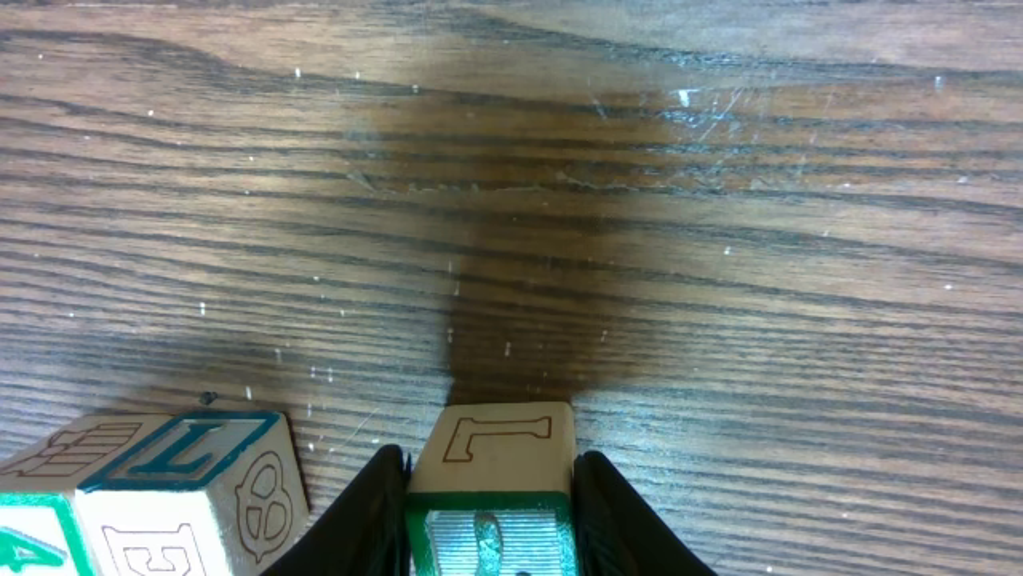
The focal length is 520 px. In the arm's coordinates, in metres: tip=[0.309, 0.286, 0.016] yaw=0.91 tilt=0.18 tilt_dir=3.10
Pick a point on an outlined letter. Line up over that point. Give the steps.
Outlined letter: pixel (497, 436)
Where the gripper would land: (505, 476)
Gap right in the picture ≈ -0.002 m
Gap up in the picture ≈ 0.004 m
Picture right, in the arm's axes = (cos(yaw), sin(yaw)) = (cos(0.91), sin(0.91)) = (0.614, 0.790)
Picture up, in the arm's axes = (-sin(yaw), cos(yaw)) = (-0.790, 0.614)
Move = gap right × picture right + gap up × picture up = -0.002 × (0.614, 0.790) + 0.004 × (-0.790, 0.614) = (-0.004, 0.001) m
New position = tip + move = (0.309, 0.286) + (-0.004, 0.001) = (0.305, 0.287) m
Distance to move = √((-0.004)² + 0.001²) = 0.004 m
Lined up before moving (within 0.02 m)? 0.004 < 0.02, so yes
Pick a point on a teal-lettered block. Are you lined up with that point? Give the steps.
Teal-lettered block: pixel (178, 466)
Where the gripper would land: (505, 476)
Gap right in the picture ≈ -0.068 m
Gap up in the picture ≈ -0.006 m
Picture right, in the arm's axes = (cos(yaw), sin(yaw)) = (cos(0.91), sin(0.91)) = (0.614, 0.790)
Picture up, in the arm's axes = (-sin(yaw), cos(yaw)) = (-0.790, 0.614)
Move = gap right × picture right + gap up × picture up = -0.068 × (0.614, 0.790) + (-0.006) × (-0.790, 0.614) = (-0.037, -0.057) m
New position = tip + move = (0.309, 0.286) + (-0.037, -0.057) = (0.272, 0.229) m
Distance to move = √((-0.037)² + (-0.057)²) = 0.068 m
Lined up (within 0.02 m)? 0.068 ≥ 0.02, so no
